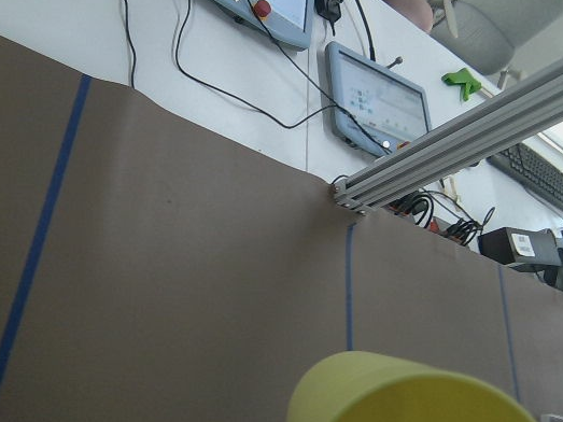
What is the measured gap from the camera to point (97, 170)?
1.660 ft

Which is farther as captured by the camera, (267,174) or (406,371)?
(267,174)

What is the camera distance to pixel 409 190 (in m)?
0.683

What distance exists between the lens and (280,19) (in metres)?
0.927

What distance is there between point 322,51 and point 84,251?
71.5 cm

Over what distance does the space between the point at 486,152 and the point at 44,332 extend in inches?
20.09

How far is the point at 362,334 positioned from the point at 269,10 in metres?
0.574

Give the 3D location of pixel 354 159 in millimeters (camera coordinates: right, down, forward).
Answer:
(139, -98, 964)

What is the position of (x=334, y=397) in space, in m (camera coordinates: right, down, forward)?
(0.020, 0.071, 0.190)

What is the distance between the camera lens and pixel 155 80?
731 mm

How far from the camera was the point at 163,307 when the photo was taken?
0.500 meters

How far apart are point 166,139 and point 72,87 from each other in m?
0.113

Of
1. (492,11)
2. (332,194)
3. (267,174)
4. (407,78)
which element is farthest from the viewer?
(492,11)

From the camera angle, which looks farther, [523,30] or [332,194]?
[523,30]

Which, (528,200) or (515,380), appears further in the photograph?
(528,200)

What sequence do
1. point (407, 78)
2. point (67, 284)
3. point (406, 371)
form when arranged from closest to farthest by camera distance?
point (406, 371), point (67, 284), point (407, 78)

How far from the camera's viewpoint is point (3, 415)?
0.382 meters

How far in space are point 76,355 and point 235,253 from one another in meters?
0.209

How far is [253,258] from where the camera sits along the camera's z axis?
59.4 cm

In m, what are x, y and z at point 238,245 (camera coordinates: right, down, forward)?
(-0.051, 0.041, 0.587)

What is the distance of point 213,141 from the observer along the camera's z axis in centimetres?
61.7

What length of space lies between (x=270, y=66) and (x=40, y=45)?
40.4 cm

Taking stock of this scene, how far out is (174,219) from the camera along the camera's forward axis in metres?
0.543
